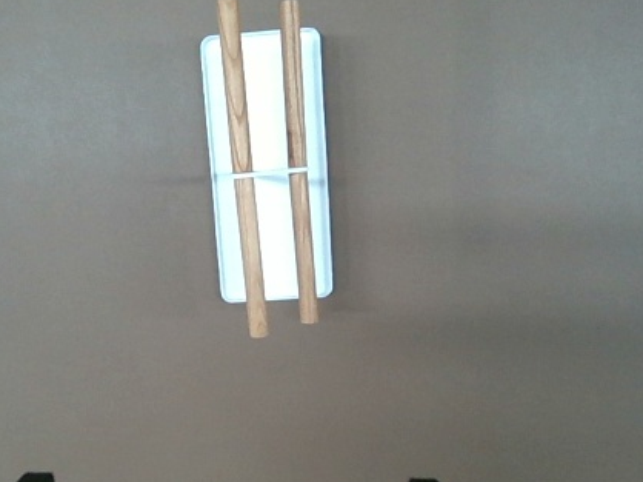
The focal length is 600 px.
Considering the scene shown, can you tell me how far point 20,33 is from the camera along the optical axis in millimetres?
529

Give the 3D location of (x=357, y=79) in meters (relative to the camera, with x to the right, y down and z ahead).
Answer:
(0.031, -0.144, 0.552)

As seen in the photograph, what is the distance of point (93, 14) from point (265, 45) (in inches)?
6.18

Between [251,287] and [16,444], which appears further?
[16,444]

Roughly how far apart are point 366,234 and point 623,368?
287mm

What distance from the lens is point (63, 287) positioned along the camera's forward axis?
55.8 cm

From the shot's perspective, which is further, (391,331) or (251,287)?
(391,331)

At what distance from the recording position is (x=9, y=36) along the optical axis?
0.529 m

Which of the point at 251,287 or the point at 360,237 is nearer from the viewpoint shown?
the point at 251,287

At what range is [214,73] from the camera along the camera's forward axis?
538 mm

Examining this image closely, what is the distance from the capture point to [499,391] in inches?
23.41

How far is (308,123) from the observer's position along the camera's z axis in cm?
54.5

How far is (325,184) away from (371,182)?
4.3cm

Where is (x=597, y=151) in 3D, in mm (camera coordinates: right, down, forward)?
(250, -80, 573)

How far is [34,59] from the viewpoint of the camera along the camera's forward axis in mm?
533

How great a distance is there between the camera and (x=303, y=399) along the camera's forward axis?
585mm

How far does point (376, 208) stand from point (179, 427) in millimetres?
292
